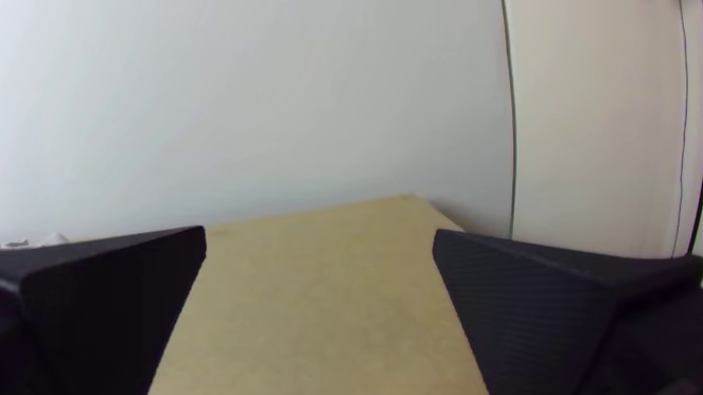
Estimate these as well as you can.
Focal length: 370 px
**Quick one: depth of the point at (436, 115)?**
0.635 meters.

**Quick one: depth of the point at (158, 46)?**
0.470 meters.

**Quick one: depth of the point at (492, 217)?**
0.744 meters.

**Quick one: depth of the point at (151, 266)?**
0.074 meters.

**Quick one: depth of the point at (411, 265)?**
0.391 meters.

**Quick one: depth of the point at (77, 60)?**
0.435 meters.

